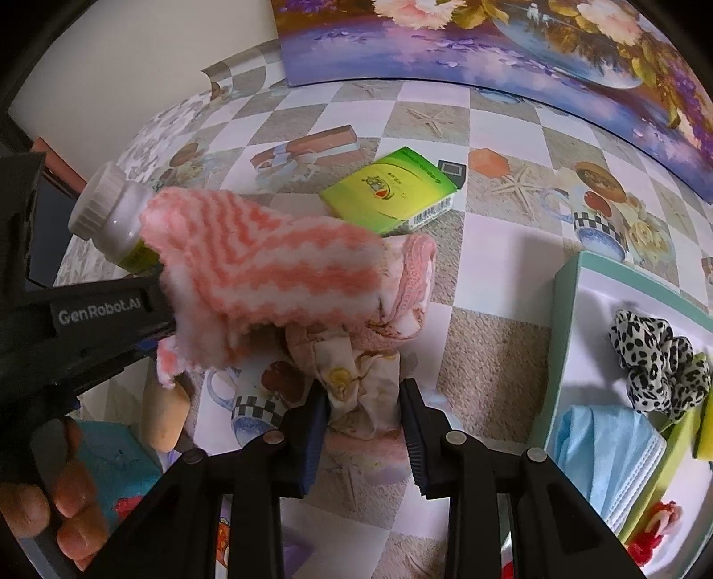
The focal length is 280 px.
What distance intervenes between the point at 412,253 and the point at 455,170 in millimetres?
104

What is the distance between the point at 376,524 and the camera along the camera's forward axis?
0.362ft

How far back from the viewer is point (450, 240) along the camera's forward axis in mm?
145

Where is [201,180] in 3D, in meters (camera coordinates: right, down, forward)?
(-0.157, -0.131, 0.212)

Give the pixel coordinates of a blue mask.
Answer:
[602,441]

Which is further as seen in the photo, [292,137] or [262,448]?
[292,137]

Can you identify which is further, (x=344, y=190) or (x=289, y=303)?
(x=344, y=190)

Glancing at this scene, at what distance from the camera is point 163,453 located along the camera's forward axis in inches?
5.57

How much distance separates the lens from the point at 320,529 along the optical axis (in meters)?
0.114

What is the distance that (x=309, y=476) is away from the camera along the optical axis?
0.068 meters

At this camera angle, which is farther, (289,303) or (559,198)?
(559,198)

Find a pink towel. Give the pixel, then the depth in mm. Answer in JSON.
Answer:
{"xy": [412, 285], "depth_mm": 100}

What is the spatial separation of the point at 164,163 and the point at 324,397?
14.50 inches

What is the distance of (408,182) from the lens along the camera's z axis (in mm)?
134

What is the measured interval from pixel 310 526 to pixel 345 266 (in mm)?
137

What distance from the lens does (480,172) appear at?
0.154 meters

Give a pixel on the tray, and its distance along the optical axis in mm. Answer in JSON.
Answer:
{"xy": [575, 285], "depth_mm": 94}

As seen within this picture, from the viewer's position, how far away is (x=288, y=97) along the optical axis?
0.230m

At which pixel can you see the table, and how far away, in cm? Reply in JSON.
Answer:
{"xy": [490, 276], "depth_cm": 13.5}

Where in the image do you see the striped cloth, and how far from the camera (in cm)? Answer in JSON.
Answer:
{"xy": [263, 267], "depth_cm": 10.1}

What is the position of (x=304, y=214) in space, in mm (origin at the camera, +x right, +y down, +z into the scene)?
(-38, -66, 170)

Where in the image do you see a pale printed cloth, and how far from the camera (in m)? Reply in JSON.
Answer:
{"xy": [357, 383], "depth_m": 0.107}

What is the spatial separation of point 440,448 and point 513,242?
0.399ft
